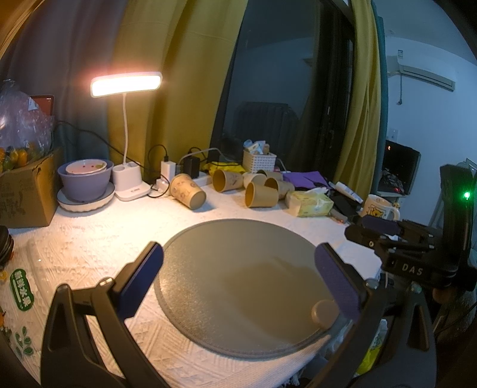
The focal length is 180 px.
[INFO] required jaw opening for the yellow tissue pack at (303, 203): 3 inches
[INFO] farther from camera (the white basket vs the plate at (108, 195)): The white basket
